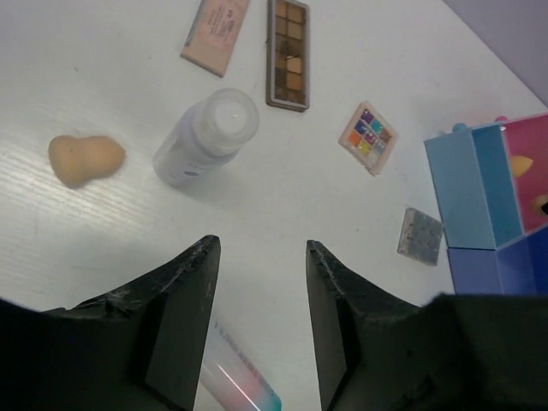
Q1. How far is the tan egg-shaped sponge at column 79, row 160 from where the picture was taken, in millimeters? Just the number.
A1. 259

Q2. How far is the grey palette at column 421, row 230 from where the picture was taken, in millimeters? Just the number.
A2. 467

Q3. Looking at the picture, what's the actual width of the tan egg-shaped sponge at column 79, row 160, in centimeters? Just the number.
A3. 3.4

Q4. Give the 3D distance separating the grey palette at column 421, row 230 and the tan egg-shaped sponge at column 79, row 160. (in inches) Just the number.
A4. 16.5

